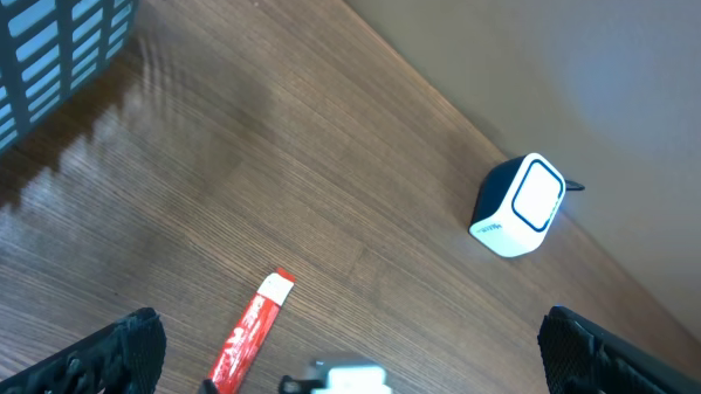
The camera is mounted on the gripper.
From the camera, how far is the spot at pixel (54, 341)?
Looks like 27.2 cm.
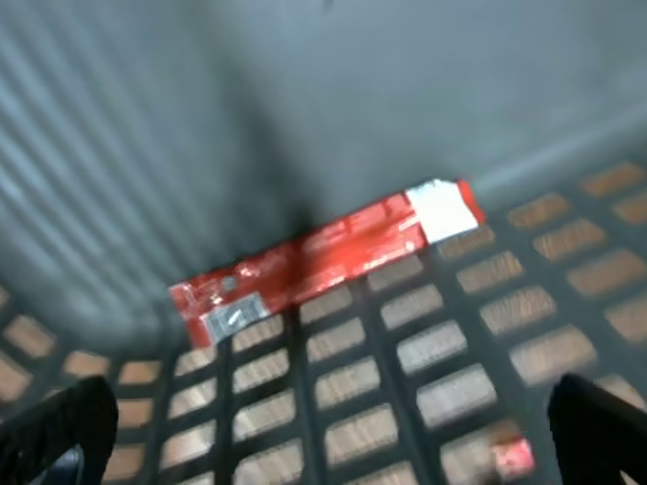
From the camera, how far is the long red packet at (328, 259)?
Looks like 20.5 cm.
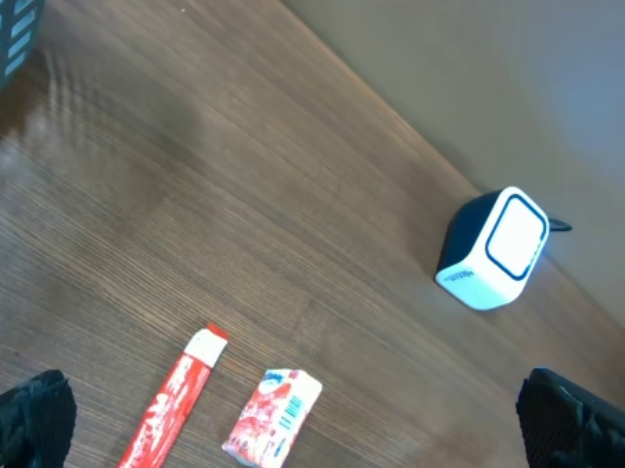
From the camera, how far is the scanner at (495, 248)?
Looks like 49.5 cm.
